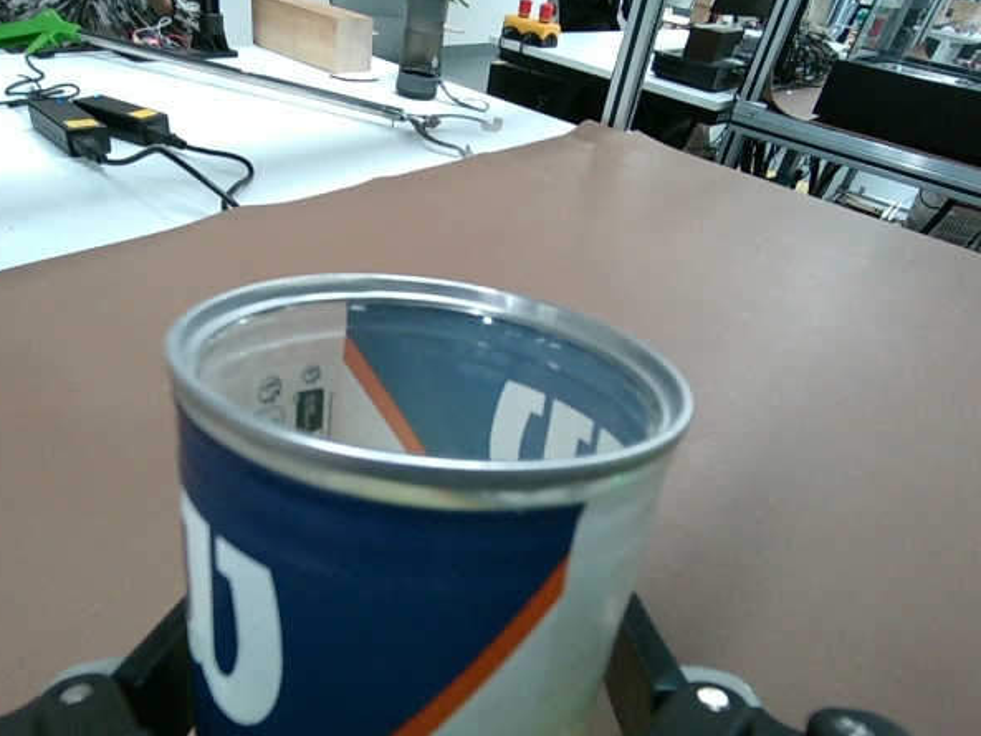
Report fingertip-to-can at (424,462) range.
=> About 9.1 cm.
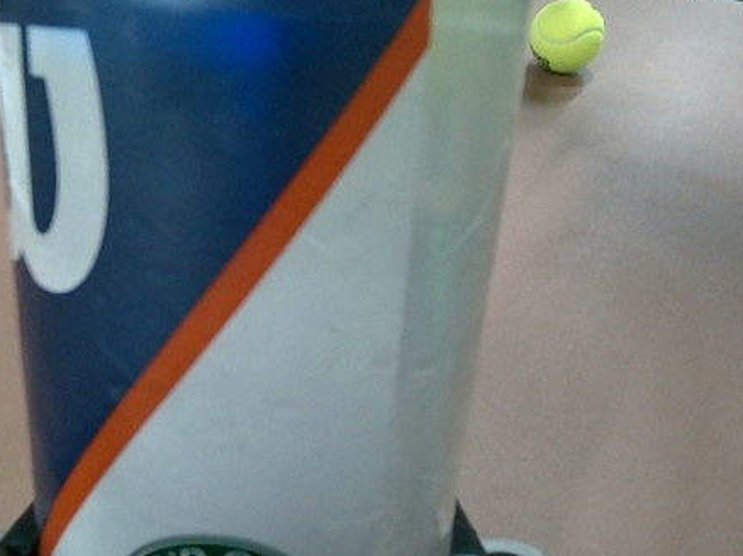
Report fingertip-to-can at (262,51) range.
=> About 12.9 cm.
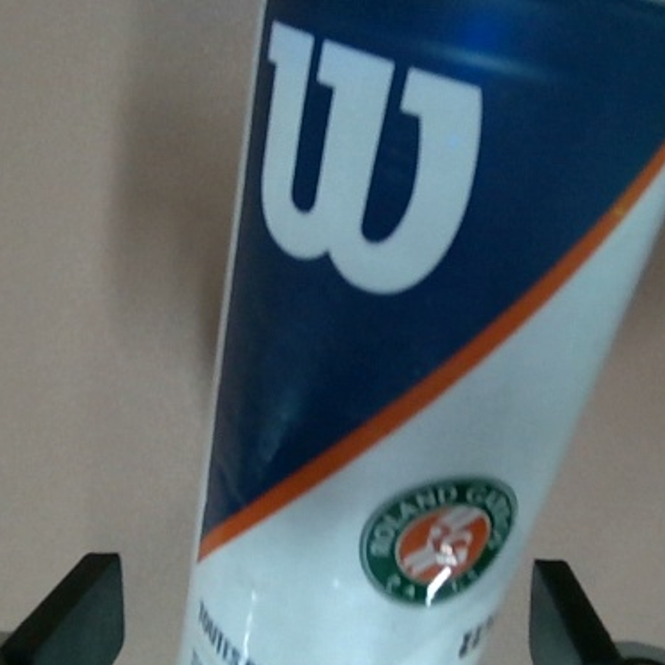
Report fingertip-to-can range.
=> About 12.5 cm.
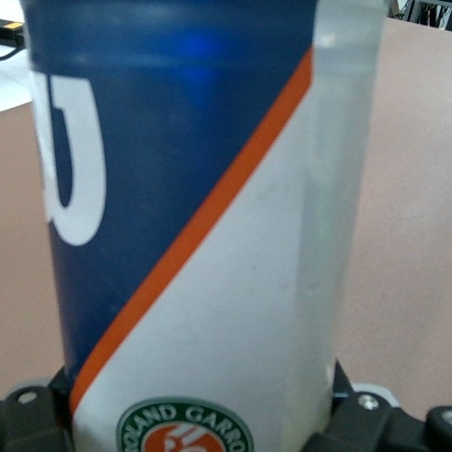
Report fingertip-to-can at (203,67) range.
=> About 12.8 cm.
